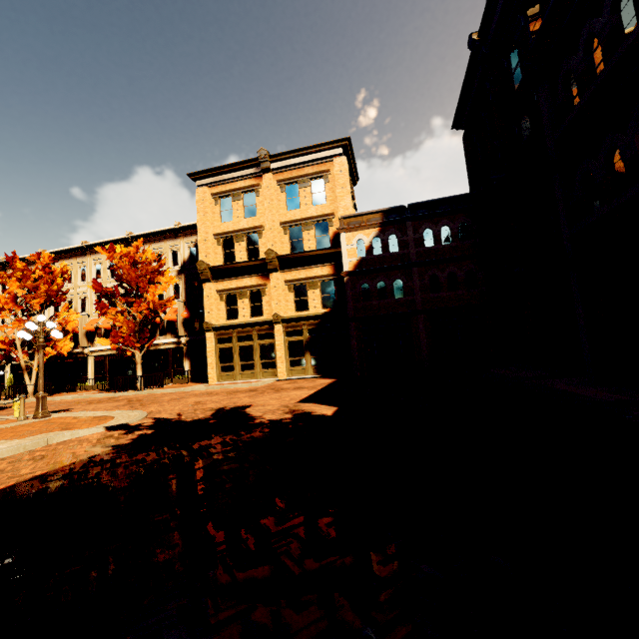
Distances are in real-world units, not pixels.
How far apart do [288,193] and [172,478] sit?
20605mm

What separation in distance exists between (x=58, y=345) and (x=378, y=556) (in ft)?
100.0

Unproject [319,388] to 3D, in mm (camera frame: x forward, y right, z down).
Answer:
(14125, 22, 3068)

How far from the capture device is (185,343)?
2677 cm

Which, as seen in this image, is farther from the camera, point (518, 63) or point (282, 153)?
point (282, 153)

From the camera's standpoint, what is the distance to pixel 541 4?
34.2ft

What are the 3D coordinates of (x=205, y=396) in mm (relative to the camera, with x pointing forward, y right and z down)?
(15062, -5390, 3648)

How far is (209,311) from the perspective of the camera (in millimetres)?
22172

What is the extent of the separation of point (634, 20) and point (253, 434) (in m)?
11.4

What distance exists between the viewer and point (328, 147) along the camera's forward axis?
824 inches

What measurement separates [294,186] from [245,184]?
11.7 ft

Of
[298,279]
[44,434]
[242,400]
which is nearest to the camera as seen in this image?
[44,434]

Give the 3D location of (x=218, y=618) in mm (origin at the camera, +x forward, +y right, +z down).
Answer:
(1964, -623, 1838)

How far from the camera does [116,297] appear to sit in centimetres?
2122

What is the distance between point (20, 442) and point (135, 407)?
6036 mm

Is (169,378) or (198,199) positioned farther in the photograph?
(169,378)

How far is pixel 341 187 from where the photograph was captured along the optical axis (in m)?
20.7

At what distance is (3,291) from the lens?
77.8ft

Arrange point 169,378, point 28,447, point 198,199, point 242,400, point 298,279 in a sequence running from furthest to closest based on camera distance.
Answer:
point 169,378 > point 198,199 > point 298,279 > point 242,400 > point 28,447

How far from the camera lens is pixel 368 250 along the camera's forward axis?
64.1 feet

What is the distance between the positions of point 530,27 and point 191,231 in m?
25.0

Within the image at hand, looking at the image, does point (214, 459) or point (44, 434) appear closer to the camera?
point (214, 459)

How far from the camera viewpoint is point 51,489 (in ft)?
14.7
